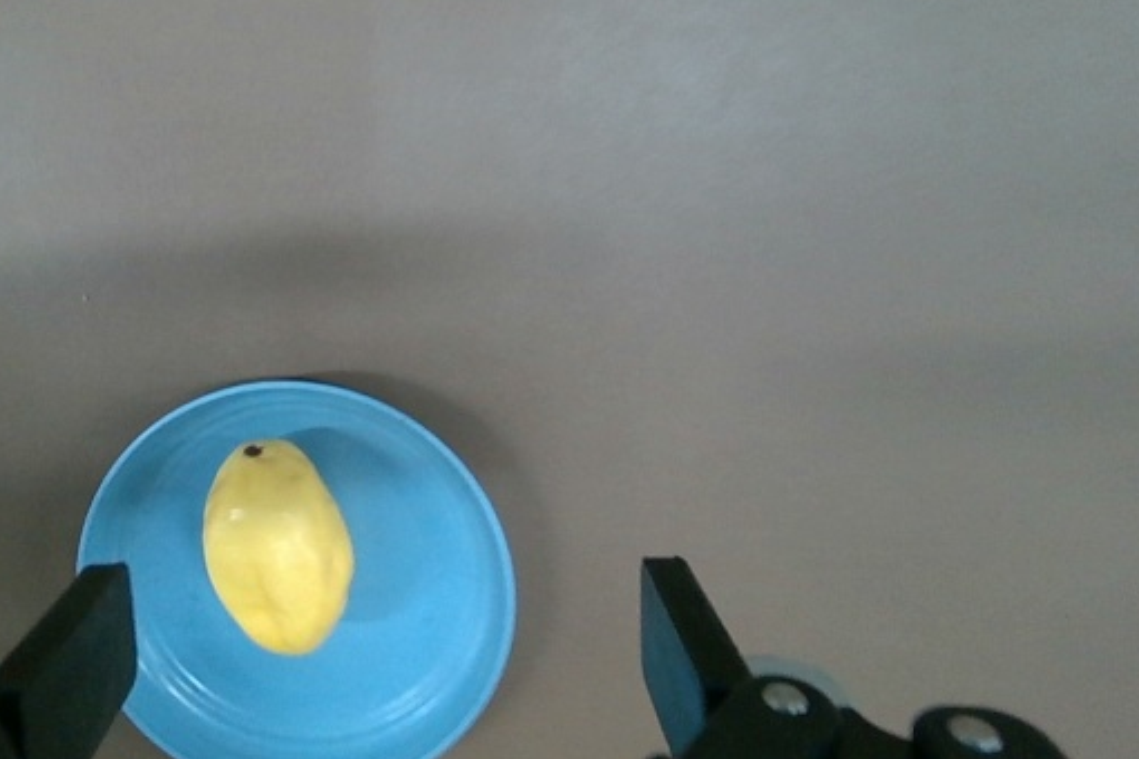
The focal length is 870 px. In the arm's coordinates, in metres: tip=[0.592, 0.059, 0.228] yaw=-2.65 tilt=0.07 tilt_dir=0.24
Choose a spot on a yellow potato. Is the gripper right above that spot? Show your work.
Yellow potato: pixel (278, 552)
Going straight down, the gripper lands at: (452, 347)
Error right in the image ≈ -0.070 m
Error up in the image ≈ -0.075 m
Image right, in the arm's axes = (cos(yaw), sin(yaw)) = (cos(-2.65), sin(-2.65)) = (-0.882, -0.472)
Image up, in the arm's axes = (-sin(yaw), cos(yaw)) = (0.472, -0.882)
Move = error right × image right + error up × image up = -0.070 × (-0.882, -0.472) + (-0.075) × (0.472, -0.882) = (0.026, 0.099) m
Target = tip + move = (0.592, 0.059) + (0.026, 0.099) = (0.618, 0.158) m
Distance to move = √(0.026² + 0.099²) = 0.102 m
Lined up (within 0.02 m)? 0.102 ≥ 0.02, so no
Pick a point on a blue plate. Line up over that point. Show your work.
Blue plate: pixel (347, 717)
Going straight down, the gripper lands at: (452, 347)
Error right in the image ≈ -0.053 m
Error up in the image ≈ -0.180 m
Image right, in the arm's axes = (cos(yaw), sin(yaw)) = (cos(-2.65), sin(-2.65)) = (-0.882, -0.472)
Image up, in the arm's axes = (-sin(yaw), cos(yaw)) = (0.472, -0.882)
Move = error right × image right + error up × image up = -0.053 × (-0.882, -0.472) + (-0.180) × (0.472, -0.882) = (-0.038, 0.184) m
Target = tip + move = (0.592, 0.059) + (-0.038, 0.184) = (0.554, 0.243) m
Distance to move = √((-0.038)² + 0.184²) = 0.188 m
Lined up before the move (within 0.02 m)? 0.188 ≥ 0.02, so no
